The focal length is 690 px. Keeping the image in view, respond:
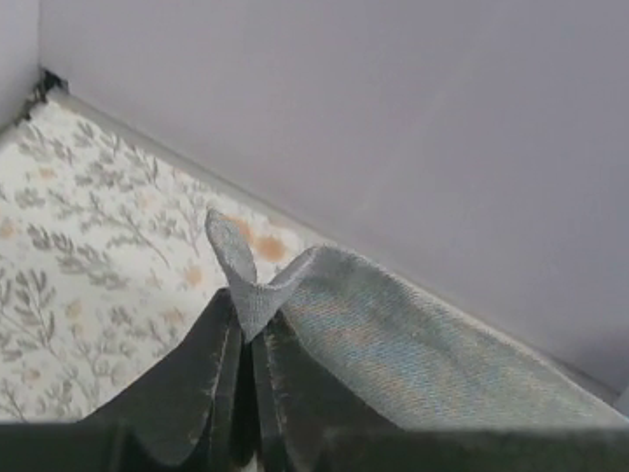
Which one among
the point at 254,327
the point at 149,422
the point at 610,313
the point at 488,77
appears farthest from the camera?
the point at 610,313

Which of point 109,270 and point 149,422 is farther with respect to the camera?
point 109,270

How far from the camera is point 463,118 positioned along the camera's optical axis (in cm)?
59.3

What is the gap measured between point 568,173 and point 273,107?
26.8 cm

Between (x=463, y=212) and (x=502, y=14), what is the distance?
206mm

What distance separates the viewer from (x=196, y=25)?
23.94 inches

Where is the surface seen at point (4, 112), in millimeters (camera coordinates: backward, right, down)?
(-693, -327, -130)

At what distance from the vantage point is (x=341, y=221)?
729 mm

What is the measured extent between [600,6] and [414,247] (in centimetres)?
30.2

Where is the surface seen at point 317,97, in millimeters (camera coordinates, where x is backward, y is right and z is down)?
(-624, 2, -126)

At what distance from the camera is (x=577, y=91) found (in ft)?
1.784

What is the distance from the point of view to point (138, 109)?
708 millimetres

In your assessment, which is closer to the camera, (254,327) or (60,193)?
(254,327)

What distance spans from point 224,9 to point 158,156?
185mm

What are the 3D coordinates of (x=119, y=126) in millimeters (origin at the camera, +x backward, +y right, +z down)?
(-717, -208, -117)

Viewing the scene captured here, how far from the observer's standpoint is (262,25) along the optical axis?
587 millimetres

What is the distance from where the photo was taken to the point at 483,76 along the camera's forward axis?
22.01 inches

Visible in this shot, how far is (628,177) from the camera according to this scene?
0.585 meters

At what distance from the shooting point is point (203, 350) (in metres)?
0.106

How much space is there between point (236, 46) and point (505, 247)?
32.0 cm

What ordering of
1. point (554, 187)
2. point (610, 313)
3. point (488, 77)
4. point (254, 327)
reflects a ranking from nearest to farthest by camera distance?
point (254, 327) → point (488, 77) → point (554, 187) → point (610, 313)

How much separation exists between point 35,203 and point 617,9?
1.667 ft

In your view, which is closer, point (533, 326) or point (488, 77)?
point (488, 77)
